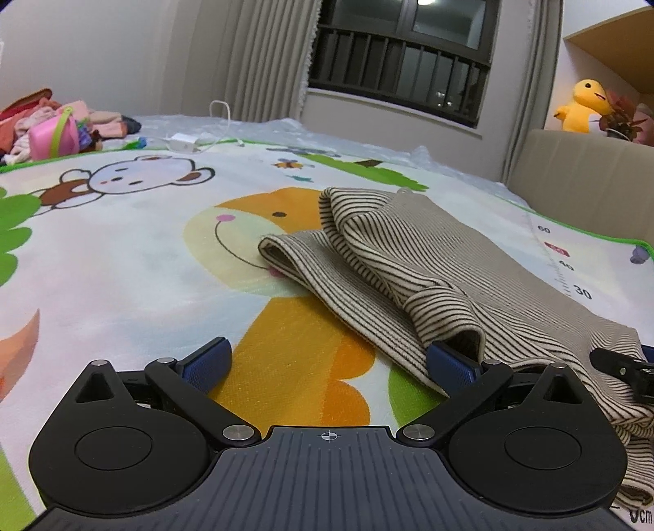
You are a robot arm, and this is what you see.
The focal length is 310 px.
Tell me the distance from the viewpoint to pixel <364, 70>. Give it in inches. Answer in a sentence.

Pixel <364, 70> has a depth from the camera of 73.9 inches.

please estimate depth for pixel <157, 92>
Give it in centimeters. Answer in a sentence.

The z-distance from the camera to pixel <157, 92> is 135.7 centimeters.

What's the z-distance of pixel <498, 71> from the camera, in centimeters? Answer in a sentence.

Measured from the camera, pixel <498, 71> is 152.1 centimeters away.

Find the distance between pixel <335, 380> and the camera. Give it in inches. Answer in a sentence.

In this image, the depth of pixel <335, 380> is roughly 5.4 inches.

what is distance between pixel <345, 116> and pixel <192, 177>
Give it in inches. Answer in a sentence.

As the crow flies, pixel <345, 116> to pixel <192, 177> is 74.6 inches.

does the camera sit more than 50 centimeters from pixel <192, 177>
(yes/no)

No

